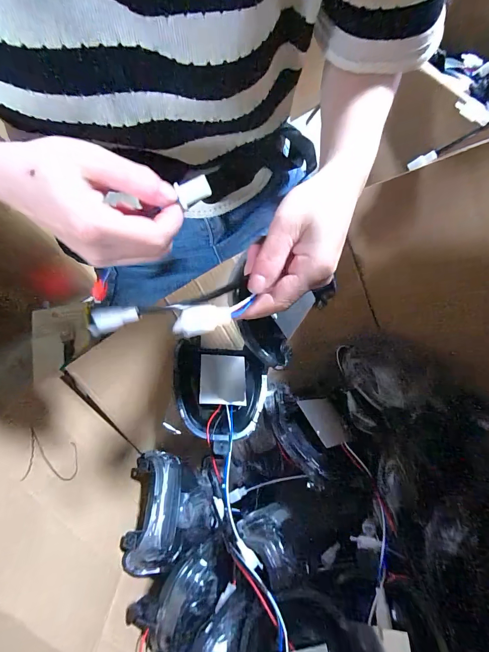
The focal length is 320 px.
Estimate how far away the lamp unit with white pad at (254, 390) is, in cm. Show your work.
Edges: (198, 338), (198, 438)
Real size ≈ 13.5 cm
Apparent size = 438 − 338 = 100 px
Distance from the camera = focal length × real size ÷ apparent size = 320 × 13.5 ÷ 100 = 43.2 cm
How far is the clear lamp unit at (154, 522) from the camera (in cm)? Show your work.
Edges: (152, 451), (148, 577)
Real size ≈ 16.0 cm
Apparent size = √((152 − 148)² + (577 − 451)²) = 126 px
Distance from the camera = focal length × real size ÷ apparent size = 320 × 16.0 ÷ 126 = 40.6 cm
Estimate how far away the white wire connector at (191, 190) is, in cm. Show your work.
Edges: (178, 199), (209, 185)
Real size ≈ 2.1 cm
Apparent size = √((209 − 178)² + (199 − 185)²) = 34 px
Distance from the camera = focal length × real size ÷ apparent size = 320 × 2.1 ÷ 34 = 19.8 cm
